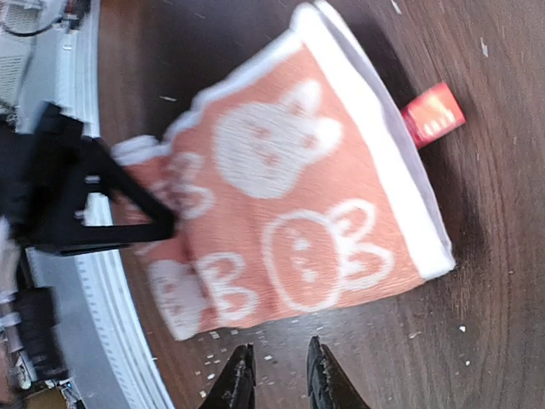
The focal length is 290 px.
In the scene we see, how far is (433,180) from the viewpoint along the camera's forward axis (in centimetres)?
11.5

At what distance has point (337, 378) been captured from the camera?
68 millimetres

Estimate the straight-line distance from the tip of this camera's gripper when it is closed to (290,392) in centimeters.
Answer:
10.4

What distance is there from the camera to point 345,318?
0.142 m

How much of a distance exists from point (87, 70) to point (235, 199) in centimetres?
29.1

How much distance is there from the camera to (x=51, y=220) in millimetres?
116

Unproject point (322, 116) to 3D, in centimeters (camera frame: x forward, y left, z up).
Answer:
(12.1, -2.0, 3.8)

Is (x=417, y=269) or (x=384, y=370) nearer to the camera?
(x=417, y=269)

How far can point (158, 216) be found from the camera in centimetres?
16.8

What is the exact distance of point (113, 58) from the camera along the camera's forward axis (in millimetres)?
237

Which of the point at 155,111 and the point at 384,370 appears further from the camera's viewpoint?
the point at 155,111

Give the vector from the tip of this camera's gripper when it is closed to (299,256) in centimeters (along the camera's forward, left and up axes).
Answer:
(4.0, -0.9, 3.0)

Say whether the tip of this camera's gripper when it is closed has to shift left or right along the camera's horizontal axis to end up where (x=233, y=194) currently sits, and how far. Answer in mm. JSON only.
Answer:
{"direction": "left", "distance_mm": 23}

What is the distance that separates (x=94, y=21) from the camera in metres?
0.265

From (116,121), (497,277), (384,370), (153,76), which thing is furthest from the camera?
(116,121)

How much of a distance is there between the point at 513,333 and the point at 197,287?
17.3 centimetres

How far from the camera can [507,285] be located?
9.9cm

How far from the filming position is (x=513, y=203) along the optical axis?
0.316 ft

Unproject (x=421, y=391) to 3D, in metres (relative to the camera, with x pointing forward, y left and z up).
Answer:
(0.122, -0.080, -0.104)

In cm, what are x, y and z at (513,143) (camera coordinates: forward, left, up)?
(9.3, -10.2, 2.6)

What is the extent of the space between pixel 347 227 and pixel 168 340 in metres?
0.201

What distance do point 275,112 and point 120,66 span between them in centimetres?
20.1

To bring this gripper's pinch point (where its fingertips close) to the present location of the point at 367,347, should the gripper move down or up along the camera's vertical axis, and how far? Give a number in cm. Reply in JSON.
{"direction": "down", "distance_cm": 2.3}

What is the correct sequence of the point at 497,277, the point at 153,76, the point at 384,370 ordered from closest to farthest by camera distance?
the point at 497,277
the point at 384,370
the point at 153,76

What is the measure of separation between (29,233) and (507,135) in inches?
9.13

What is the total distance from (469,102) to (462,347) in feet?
0.382

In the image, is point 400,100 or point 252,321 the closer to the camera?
point 400,100
